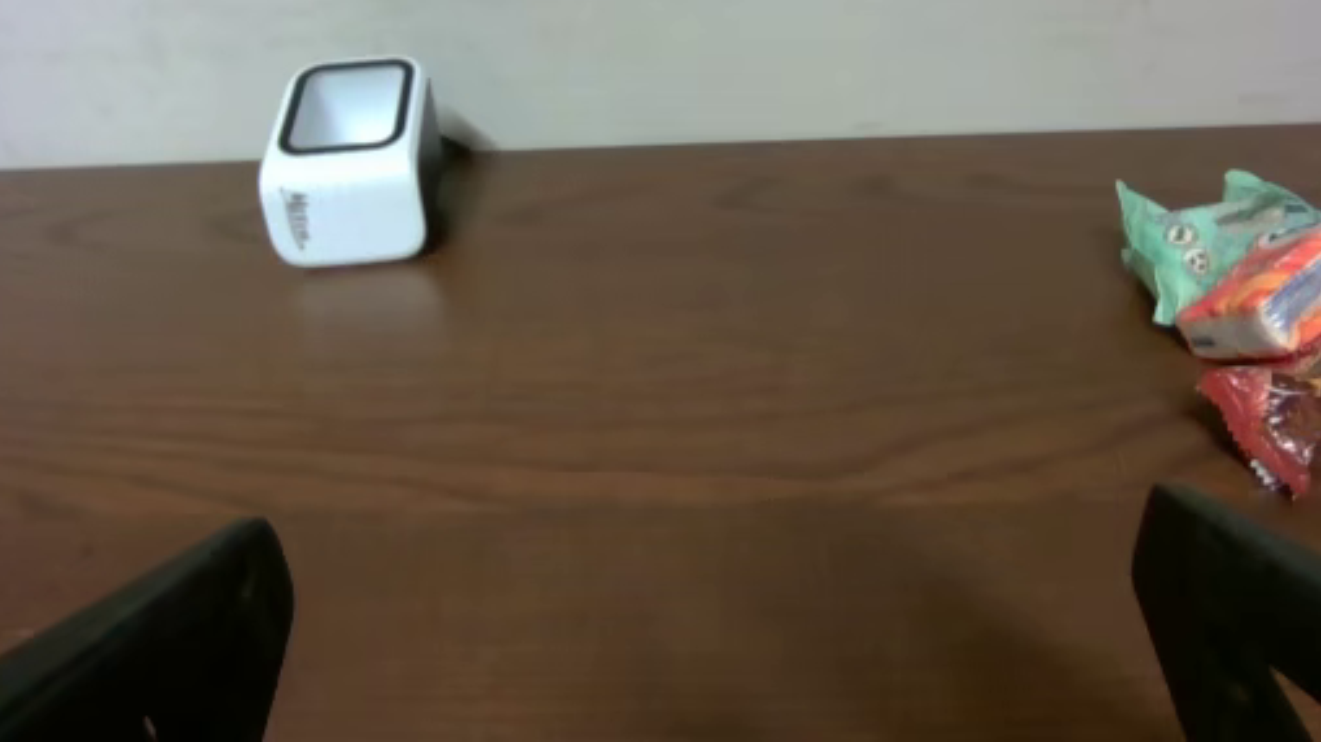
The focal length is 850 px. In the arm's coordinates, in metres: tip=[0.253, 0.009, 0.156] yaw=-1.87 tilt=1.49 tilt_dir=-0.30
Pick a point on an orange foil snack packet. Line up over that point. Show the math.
Orange foil snack packet: at (1296, 286)
Where the gripper would land: below the picture
Error right in the picture ≈ 0.247 m
Error up in the picture ≈ 0.235 m
Picture right, in the arm's axes = (cos(yaw), sin(yaw)) = (cos(-1.87), sin(-1.87)) = (-0.295, -0.956)
Picture up, in the arm's axes = (-sin(yaw), cos(yaw)) = (0.956, -0.295)
Move = error right × picture right + error up × picture up = 0.247 × (-0.295, -0.956) + 0.235 × (0.956, -0.295) = (0.152, -0.305) m
Target = tip + move = (0.253, 0.009) + (0.152, -0.305) = (0.405, -0.296) m
Distance to move = √(0.152² + (-0.305)²) = 0.341 m
Lined up to begin with (within 0.02 m)? 0.341 ≥ 0.02, so no
